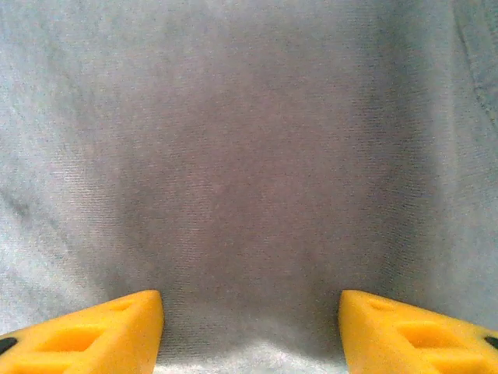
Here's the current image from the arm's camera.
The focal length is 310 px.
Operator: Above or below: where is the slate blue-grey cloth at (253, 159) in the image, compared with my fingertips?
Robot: above
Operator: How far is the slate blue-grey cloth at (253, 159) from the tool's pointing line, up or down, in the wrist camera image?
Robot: 4.2 centimetres up
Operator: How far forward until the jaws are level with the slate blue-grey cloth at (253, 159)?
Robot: 1.4 centimetres
